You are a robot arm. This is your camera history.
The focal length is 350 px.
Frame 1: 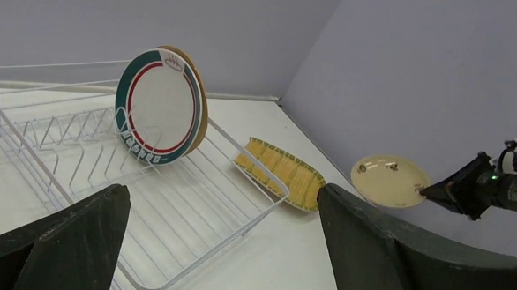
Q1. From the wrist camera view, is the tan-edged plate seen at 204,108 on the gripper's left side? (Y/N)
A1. Y

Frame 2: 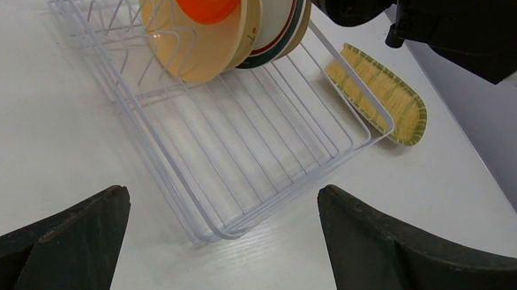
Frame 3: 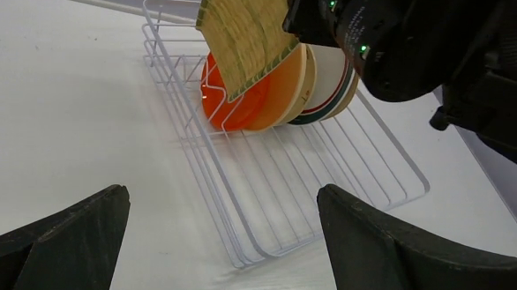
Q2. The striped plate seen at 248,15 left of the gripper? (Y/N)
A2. N

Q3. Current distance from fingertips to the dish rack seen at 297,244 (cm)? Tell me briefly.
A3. About 35.9 cm straight-line.

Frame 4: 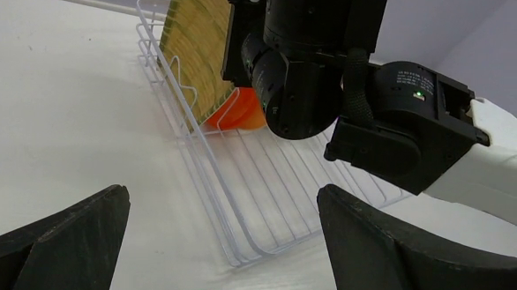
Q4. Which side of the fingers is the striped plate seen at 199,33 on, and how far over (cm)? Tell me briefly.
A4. 4.1 cm to the left, approximately.

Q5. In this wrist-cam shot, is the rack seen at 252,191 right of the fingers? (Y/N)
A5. Y

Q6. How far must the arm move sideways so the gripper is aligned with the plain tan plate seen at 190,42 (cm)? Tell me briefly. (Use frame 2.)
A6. 5.1 cm to the left, more or less.

